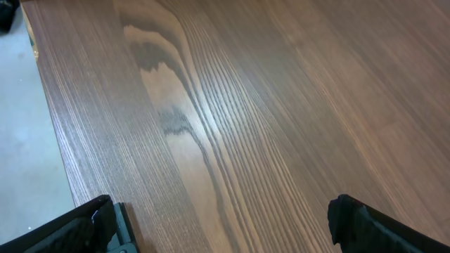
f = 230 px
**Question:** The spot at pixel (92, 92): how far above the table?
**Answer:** The spot at pixel (92, 92) is 0.0 centimeters above the table.

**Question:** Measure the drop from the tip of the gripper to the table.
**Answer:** To bring its tips level with the table, the hand must descend 24.0 centimeters.

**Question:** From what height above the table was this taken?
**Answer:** The camera is 34.0 centimeters above the table.

